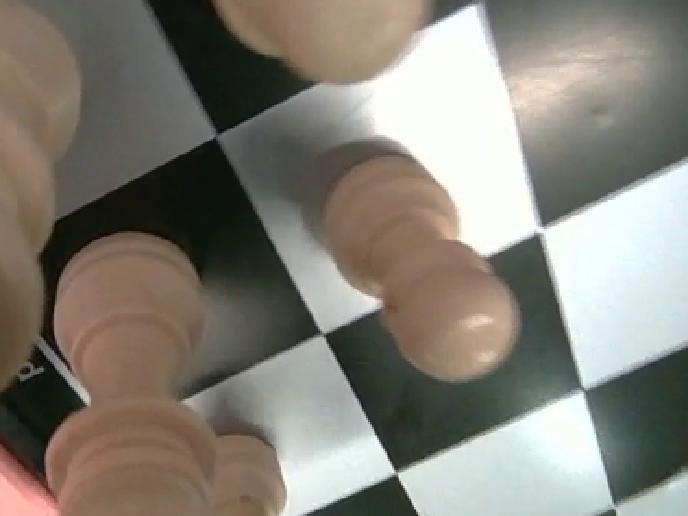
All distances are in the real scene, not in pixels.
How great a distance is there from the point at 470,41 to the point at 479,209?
0.02 meters

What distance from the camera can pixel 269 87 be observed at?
8.0 cm

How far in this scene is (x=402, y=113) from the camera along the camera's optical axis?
8.6 centimetres

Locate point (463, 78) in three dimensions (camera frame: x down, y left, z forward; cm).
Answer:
(-2.0, -1.3, 8.6)

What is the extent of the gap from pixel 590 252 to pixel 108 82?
0.07 meters

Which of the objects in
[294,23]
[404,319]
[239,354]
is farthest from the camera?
[239,354]

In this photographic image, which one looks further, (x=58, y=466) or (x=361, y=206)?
(x=361, y=206)

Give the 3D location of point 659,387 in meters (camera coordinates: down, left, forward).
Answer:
(0.021, -0.049, 0.120)

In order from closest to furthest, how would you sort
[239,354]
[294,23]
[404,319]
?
[294,23] < [404,319] < [239,354]

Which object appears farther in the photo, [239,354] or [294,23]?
[239,354]

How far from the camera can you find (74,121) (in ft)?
0.23

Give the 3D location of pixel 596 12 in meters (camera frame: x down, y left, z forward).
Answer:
(-0.027, -0.028, 0.086)

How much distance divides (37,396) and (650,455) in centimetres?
10.1

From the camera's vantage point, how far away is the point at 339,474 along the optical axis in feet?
0.37

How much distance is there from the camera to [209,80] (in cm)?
7.8

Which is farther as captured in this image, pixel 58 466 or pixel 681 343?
pixel 681 343

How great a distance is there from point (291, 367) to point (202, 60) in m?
0.04

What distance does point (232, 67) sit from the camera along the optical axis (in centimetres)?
7.8

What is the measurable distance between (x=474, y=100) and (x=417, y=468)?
0.194ft

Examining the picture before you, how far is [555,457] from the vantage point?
0.12 m

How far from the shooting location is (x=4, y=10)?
6.5 centimetres

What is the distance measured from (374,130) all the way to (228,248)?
0.073 feet

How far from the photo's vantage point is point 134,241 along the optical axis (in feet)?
0.27
